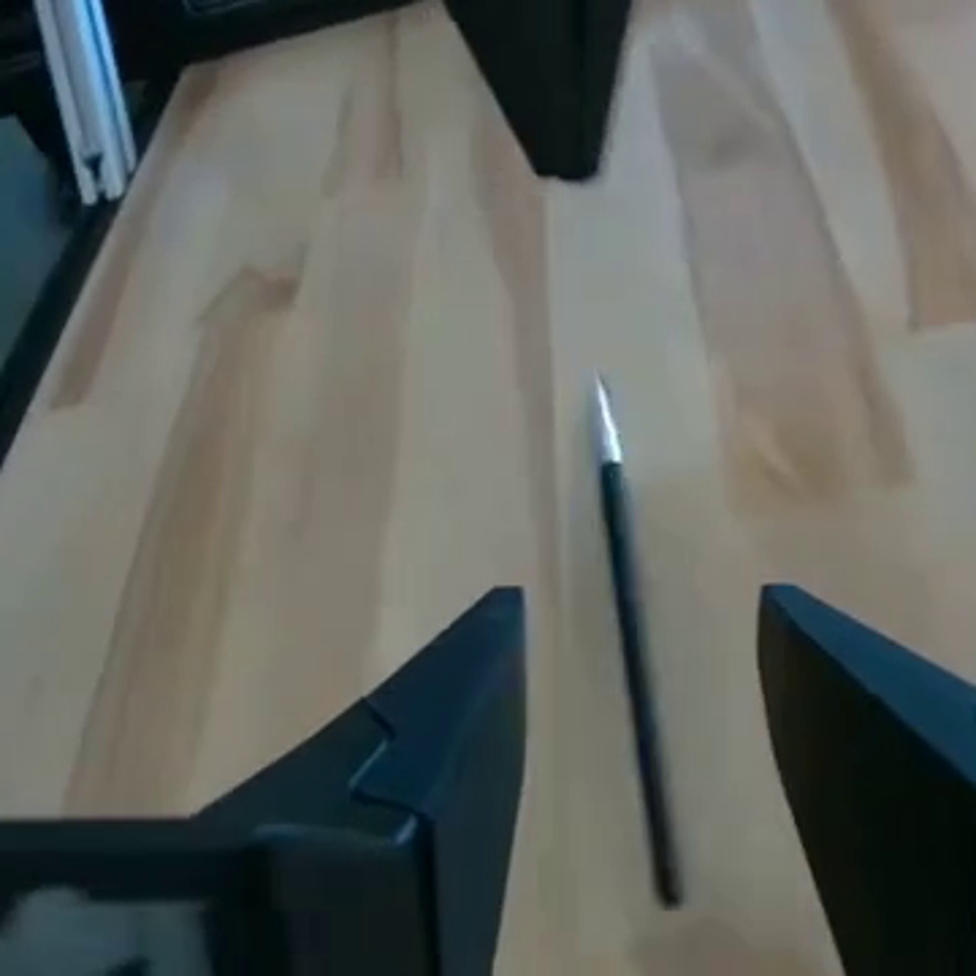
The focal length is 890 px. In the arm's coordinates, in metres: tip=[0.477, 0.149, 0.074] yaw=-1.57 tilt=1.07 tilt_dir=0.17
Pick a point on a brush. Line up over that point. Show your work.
Brush: at (630, 611)
Spot straight below the gripper: (748, 831)
Error right in the image: about -0.021 m
Error up in the image: about 0.050 m
Image right, in the arm's axes = (cos(yaw), sin(yaw)) = (cos(-1.57), sin(-1.57)) = (0.001, -1.000)
Image up, in the arm's axes = (-sin(yaw), cos(yaw)) = (1.000, 0.001)
Move = error right * image right + error up * image up = -0.021 * (0.001, -1.000) + 0.050 * (1.000, 0.001) = (0.050, 0.021) m
New position = tip + move = (0.477, 0.149) + (0.050, 0.021) = (0.527, 0.170) m
Length of the move = sqrt(0.050^2 + 0.021^2) = 0.054 m
Lined up already (within 0.02 m)? 0.054 >= 0.02, so no
